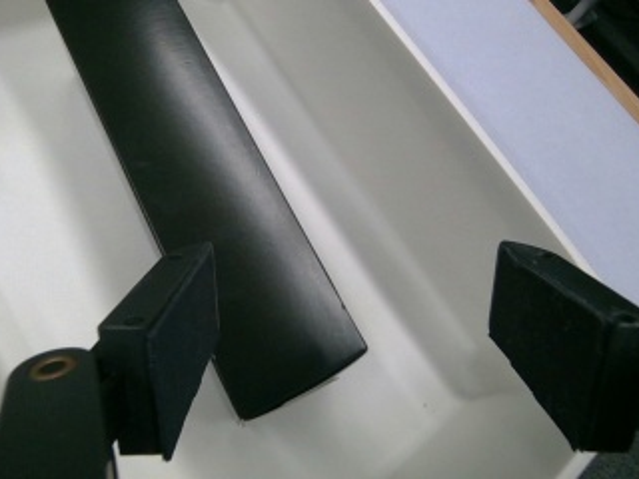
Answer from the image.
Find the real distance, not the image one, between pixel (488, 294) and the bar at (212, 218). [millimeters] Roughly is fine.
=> Approximately 127 millimetres
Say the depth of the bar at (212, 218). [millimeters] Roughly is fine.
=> Approximately 152 millimetres
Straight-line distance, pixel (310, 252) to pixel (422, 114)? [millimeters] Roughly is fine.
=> Approximately 80 millimetres
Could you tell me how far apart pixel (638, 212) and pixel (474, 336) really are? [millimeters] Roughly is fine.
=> Approximately 182 millimetres
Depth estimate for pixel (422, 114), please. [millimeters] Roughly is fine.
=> Approximately 185 millimetres
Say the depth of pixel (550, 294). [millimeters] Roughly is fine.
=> Approximately 79 millimetres
